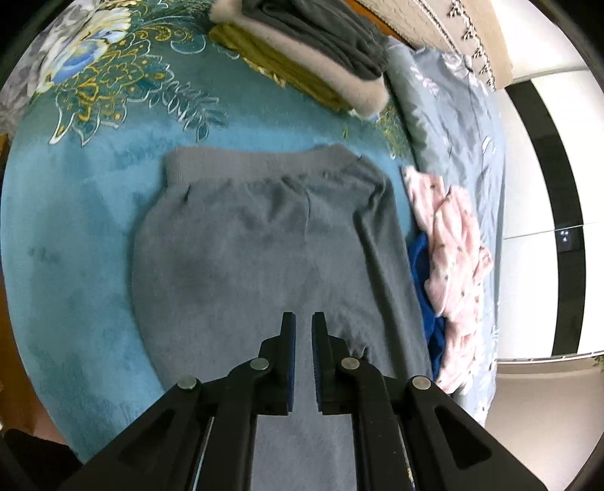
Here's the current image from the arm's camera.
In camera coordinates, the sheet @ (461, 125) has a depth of 57.3 centimeters.
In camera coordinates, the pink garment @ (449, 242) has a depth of 41.5 centimeters.
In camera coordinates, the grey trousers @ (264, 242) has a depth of 22.4 centimeters.
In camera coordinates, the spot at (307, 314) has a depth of 25.2 centimeters.
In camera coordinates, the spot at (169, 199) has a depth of 16.1 centimeters.
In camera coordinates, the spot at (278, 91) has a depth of 28.8 centimeters.
